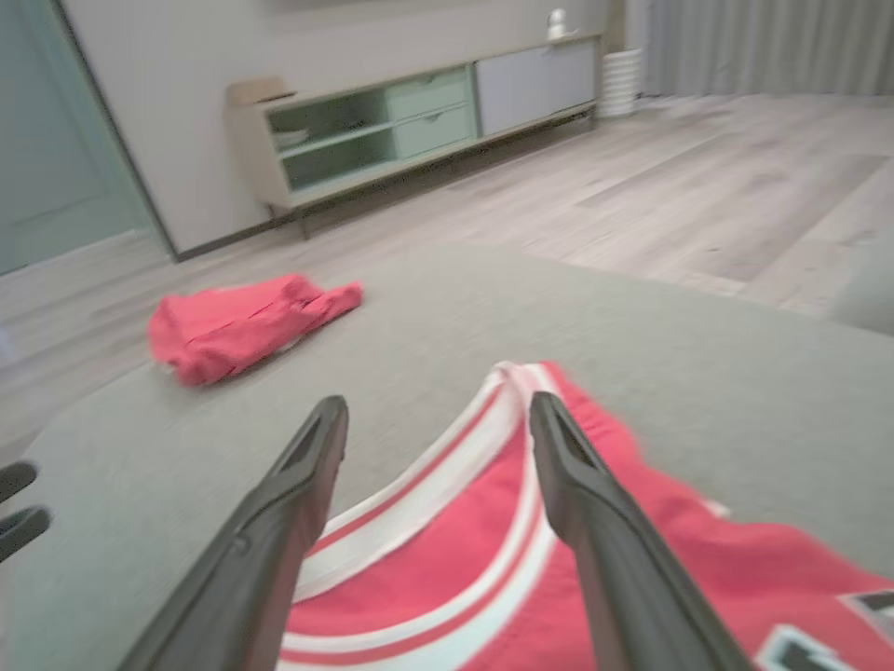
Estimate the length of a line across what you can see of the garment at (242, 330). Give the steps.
Actual size ≈ 16.7 cm
Edge pixels: (150, 346), (342, 313)
Size in pixels = sqrt((342 - 150)^2 + (346 - 313)^2) = 195 px
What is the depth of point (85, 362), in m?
1.328
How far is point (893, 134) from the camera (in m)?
1.738
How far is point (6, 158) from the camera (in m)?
2.099
